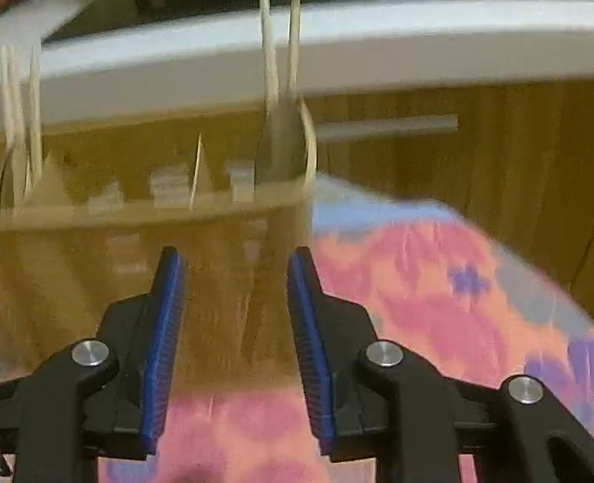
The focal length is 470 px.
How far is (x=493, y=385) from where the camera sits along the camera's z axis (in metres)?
0.25

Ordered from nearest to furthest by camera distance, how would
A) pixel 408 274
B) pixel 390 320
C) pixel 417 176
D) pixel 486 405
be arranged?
1. pixel 486 405
2. pixel 390 320
3. pixel 408 274
4. pixel 417 176

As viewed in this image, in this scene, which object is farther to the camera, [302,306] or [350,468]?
[350,468]

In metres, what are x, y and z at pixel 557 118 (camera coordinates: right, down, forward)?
(0.275, -0.113, 0.425)

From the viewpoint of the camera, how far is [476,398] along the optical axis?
8.2 centimetres

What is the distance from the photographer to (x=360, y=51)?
361mm

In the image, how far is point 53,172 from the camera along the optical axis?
0.744 feet

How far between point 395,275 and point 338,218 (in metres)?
0.07

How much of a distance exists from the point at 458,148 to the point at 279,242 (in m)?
0.33

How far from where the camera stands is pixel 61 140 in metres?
0.22

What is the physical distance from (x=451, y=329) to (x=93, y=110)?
1.159 feet

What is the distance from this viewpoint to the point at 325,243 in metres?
0.35

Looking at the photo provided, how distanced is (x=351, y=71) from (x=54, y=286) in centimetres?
28.8

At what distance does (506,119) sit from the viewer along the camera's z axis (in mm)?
421

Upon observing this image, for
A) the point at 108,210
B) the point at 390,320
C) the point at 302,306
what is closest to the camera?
the point at 302,306

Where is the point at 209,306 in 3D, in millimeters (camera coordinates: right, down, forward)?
(-38, 29, 205)

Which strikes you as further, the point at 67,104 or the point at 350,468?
the point at 67,104

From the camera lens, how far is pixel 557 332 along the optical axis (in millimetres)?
268

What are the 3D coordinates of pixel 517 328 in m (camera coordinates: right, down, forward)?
(0.141, 0.060, 0.277)

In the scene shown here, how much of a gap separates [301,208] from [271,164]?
0.05 meters

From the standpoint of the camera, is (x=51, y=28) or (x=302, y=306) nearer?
(x=302, y=306)

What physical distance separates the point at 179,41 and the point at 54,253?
0.28 meters

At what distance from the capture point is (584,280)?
615mm
